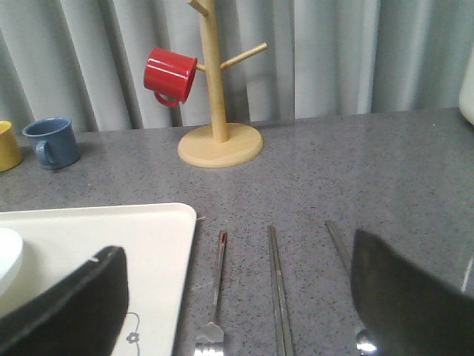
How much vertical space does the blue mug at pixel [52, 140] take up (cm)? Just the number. 6.6
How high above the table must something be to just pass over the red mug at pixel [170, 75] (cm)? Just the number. 16.7
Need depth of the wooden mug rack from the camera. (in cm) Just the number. 61.9
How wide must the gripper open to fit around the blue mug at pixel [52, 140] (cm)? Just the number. 6.5
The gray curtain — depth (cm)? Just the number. 66.0
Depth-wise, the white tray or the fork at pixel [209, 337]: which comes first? fork
